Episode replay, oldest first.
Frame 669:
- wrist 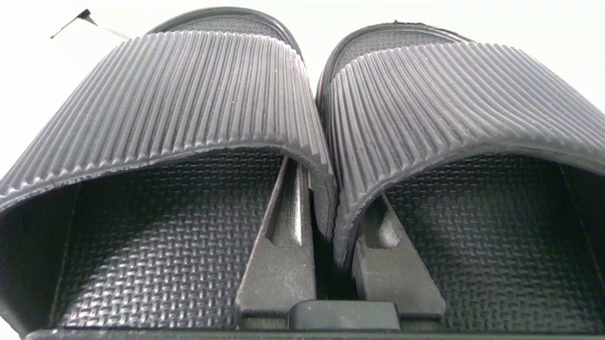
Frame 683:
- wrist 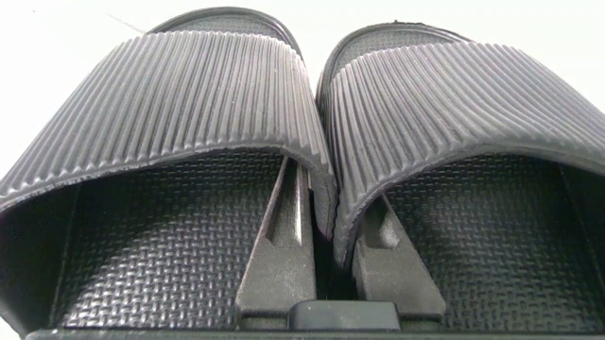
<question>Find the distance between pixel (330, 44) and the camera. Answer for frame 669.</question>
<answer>0.356 m</answer>
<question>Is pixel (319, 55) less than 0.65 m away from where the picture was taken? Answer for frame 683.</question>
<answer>yes</answer>
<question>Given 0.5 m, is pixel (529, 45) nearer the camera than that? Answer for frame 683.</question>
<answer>yes</answer>
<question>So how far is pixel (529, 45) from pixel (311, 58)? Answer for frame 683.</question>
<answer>0.216 m</answer>
